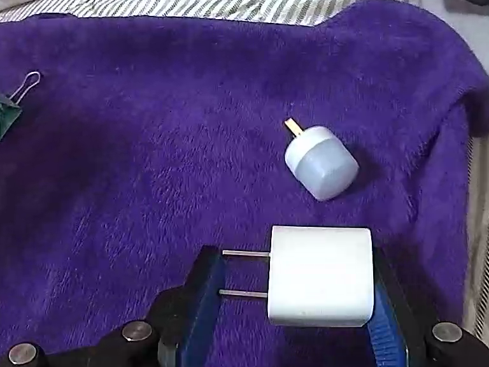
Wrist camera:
Is the white plug adapter near column 321, row 276 farther from or closer to the camera than the small white USB lamp near column 321, row 164? State which. Closer.
Toward the towel near column 158, row 138: does the white plug adapter near column 321, row 276 go closer to the camera or farther from the camera? Farther.
Going by the image alone, is the towel near column 158, row 138 on the right or the left of the small white USB lamp near column 321, row 164? Left.
